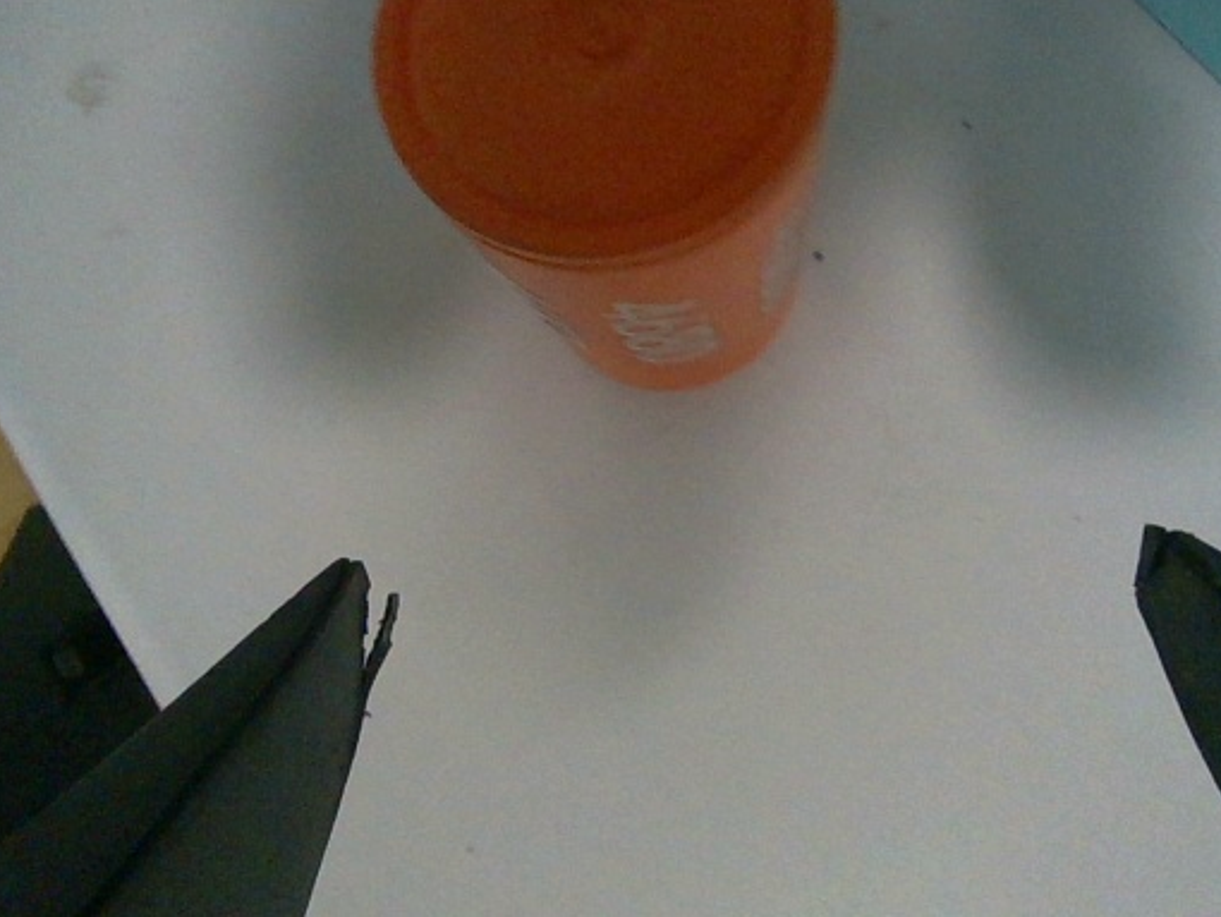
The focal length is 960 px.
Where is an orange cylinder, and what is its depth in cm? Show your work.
Position in the image: (602, 53)
Edge pixels: (373, 61), (817, 136)
Span in pixels = sqrt((817 - 373)**2 + (136 - 61)**2) = 450 px
Real span ~ 4.6 cm
Depth = focal length * real span / span in pixels = 960 * 4.6 / 450 = 9.8 cm
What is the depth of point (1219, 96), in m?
0.17
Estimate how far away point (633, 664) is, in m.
0.16
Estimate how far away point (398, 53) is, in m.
0.10
